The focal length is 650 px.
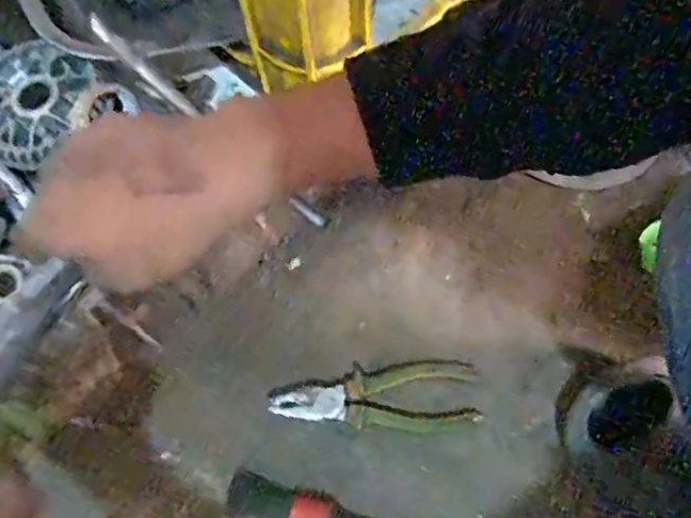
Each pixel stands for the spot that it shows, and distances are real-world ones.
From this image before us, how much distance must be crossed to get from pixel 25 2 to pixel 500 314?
426 mm

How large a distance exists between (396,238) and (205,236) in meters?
0.317

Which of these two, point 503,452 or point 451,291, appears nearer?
point 503,452

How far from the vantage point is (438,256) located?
586 millimetres

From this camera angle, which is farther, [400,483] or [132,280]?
[400,483]

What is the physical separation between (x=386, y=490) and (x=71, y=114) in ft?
1.189

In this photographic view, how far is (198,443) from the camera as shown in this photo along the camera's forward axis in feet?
1.729

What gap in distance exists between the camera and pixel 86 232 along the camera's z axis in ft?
0.956

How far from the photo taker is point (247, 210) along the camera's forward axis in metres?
0.286

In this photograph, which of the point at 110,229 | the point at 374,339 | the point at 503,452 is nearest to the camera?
the point at 110,229

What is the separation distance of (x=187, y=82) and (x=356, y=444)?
0.321 m

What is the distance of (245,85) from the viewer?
521 mm

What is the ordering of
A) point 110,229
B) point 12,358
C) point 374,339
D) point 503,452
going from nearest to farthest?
point 110,229 → point 12,358 → point 503,452 → point 374,339

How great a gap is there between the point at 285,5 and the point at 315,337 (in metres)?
0.274

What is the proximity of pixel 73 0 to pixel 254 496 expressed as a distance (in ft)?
1.318

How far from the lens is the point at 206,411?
1.754ft

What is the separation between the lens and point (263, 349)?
55.2 centimetres

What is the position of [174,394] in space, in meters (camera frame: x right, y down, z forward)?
(-0.139, 0.111, 0.537)

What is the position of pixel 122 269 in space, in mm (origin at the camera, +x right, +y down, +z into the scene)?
(-101, 5, 299)

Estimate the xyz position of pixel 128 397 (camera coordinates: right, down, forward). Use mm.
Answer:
(-174, 111, 531)

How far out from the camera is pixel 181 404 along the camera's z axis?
53.5 centimetres

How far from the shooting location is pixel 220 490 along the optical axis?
20.26 inches
